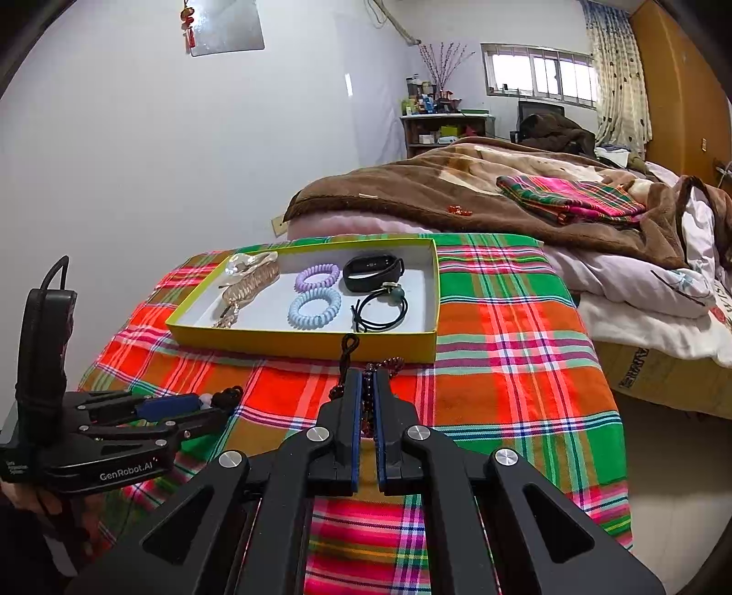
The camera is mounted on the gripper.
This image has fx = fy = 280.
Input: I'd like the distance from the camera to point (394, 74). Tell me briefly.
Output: The depth of point (394, 74) is 1721 mm.
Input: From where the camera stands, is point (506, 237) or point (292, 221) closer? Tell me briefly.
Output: Weighing point (506, 237) against point (292, 221) for camera distance, the nearer is point (506, 237).
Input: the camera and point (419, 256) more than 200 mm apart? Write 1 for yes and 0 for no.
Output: 1
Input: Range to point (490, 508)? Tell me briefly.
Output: Measured from the camera, point (490, 508) is 57 mm away.
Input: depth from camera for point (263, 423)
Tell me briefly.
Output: Point (263, 423) lies at roughly 186 mm from the camera.
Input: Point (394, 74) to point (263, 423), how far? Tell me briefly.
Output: Point (394, 74) and point (263, 423) sit about 2541 mm from each other.
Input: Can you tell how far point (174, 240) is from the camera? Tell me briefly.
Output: The range from the camera to point (174, 240) is 859 mm.
